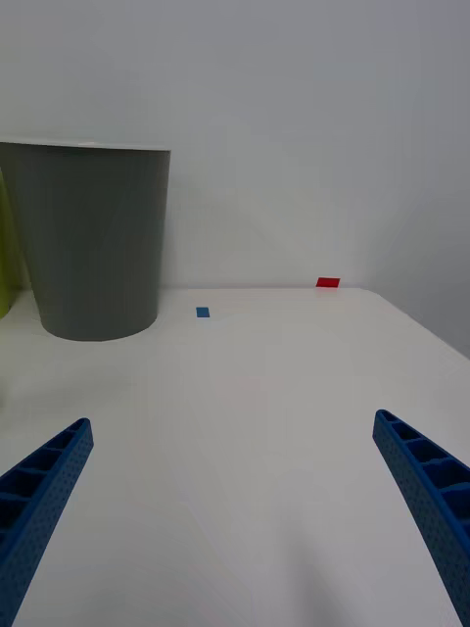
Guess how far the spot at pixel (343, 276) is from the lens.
Approx. 716 mm.

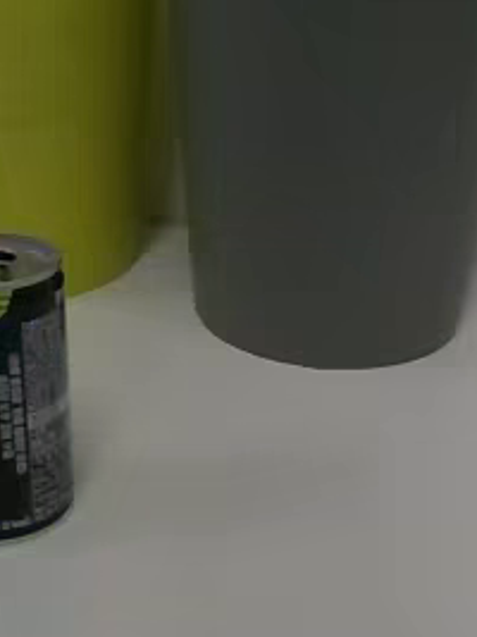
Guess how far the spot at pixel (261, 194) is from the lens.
Approx. 458 mm.

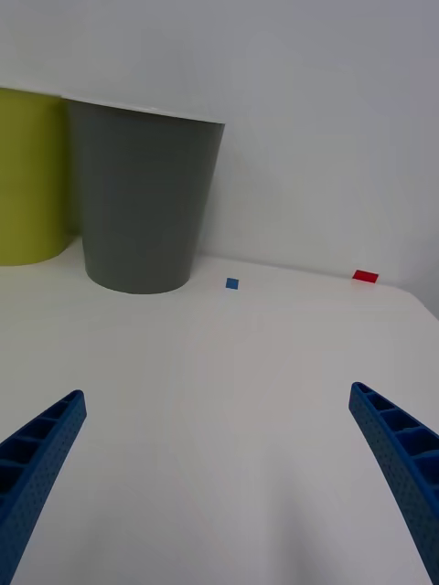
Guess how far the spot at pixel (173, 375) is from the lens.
Approx. 355 mm.

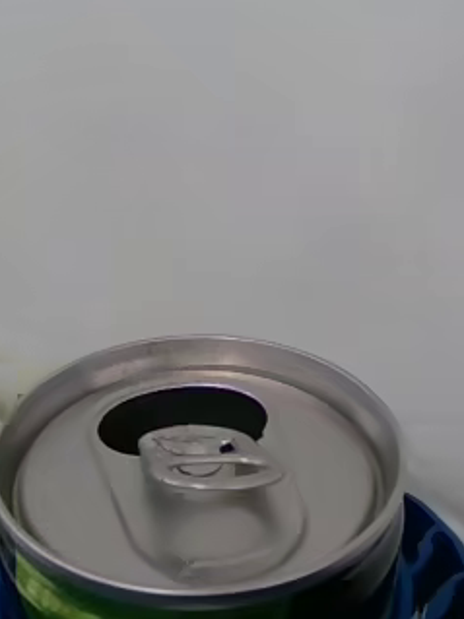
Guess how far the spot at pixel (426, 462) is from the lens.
Approx. 295 mm.

